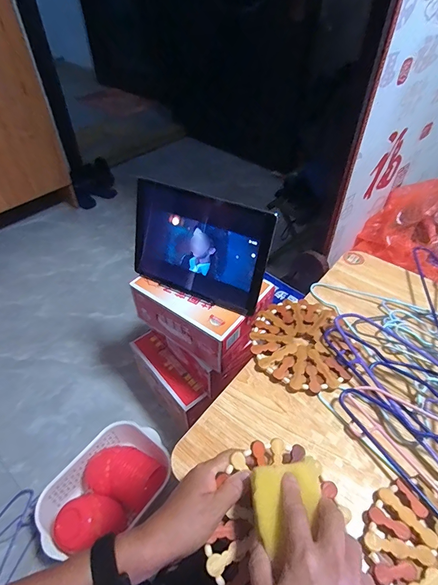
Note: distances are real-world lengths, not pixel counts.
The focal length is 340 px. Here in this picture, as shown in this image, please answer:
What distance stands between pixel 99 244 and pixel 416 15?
1.346 metres

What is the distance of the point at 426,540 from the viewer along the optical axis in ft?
1.156

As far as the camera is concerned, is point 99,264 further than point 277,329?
Yes

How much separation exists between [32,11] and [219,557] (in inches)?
75.09

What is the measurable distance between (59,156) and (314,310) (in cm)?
145.3

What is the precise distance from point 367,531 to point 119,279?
4.051ft

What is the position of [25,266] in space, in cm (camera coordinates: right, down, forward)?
(-80.8, -11.0, 143.5)

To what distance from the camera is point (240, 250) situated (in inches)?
26.10

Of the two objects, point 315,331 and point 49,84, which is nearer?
point 315,331

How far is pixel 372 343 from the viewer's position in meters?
0.526

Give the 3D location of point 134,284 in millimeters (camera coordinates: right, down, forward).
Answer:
(-196, -19, 792)

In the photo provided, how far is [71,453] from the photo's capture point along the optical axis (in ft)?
3.111

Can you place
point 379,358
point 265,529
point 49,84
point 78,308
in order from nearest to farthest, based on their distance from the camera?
point 265,529
point 379,358
point 78,308
point 49,84

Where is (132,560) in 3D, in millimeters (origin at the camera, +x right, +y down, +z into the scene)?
(-76, 236, 303)

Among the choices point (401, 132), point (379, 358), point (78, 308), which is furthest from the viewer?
point (78, 308)

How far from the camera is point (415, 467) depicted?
40.8 centimetres

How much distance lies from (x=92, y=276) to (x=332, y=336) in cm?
115.4

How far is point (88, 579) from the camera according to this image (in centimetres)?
29.5

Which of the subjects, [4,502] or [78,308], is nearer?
[4,502]

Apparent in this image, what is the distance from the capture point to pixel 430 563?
1.122ft

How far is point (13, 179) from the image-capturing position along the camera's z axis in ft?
4.629

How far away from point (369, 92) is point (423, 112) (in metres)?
0.313

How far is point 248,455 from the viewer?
1.260 ft
